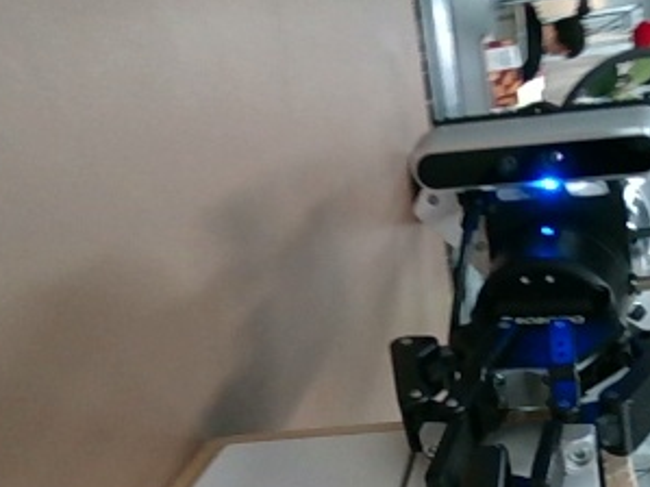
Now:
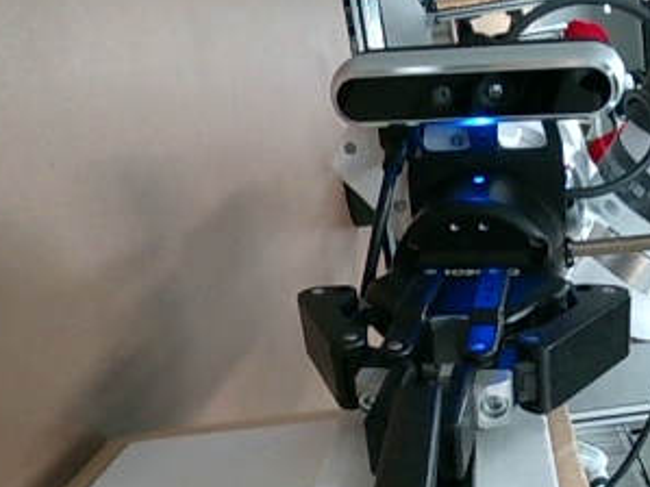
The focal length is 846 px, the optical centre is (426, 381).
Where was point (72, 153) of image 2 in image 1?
[178, 179]
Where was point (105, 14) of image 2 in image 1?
[205, 44]
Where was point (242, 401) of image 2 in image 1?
[316, 398]
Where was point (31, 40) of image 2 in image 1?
[146, 78]
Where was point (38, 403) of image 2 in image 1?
[149, 409]
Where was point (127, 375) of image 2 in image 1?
[220, 380]
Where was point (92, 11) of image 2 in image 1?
[195, 44]
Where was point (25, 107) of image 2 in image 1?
[140, 141]
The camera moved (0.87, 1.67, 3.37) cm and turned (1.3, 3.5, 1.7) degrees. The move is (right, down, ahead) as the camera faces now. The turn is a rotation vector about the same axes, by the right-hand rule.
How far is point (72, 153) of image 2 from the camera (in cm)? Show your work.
Same point in image 1: (178, 179)
Lens distortion: small
With the camera's turn undone = (178, 179) rotated by (-1.3, -3.5, -1.7) degrees = (116, 204)
Parallax in y = 204 - 153 = 51 px
Pixels from centre = 204 - 381 = -177 px
Depth = (focal length * move down - pixels from centre * move ahead) / parallax = (846 * 1.67 - (-177) * 3.37) / 51 = (1412.82 - (-596.49)) / 51 = 2009.31 / 51 = 39.4 cm
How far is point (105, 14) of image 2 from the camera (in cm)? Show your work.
Same point in image 1: (205, 44)
Lens distortion: small
With the camera's turn undone = (205, 44) rotated by (-1.3, -3.5, -1.7) degrees = (141, 68)
Parallax in y = 68 - 14 = 54 px
Pixels from centre = 68 - 381 = -313 px
Depth = (focal length * move down - pixels from centre * move ahead) / parallax = (846 * 1.67 - (-313) * 3.37) / 54 = (1412.82 - (-1054.81)) / 54 = 2467.63 / 54 = 45.7 cm
